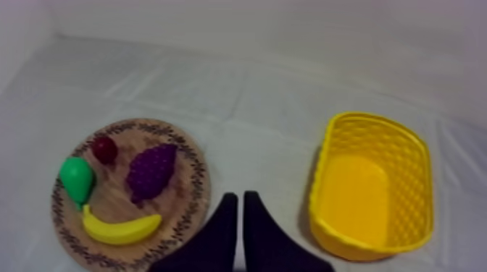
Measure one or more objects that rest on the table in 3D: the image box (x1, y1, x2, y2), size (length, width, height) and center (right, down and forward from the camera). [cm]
- yellow plastic basket: [309, 112, 433, 261]; [22.1, 18.3, 10.8]; [19.0, 8.3, 39.2] cm

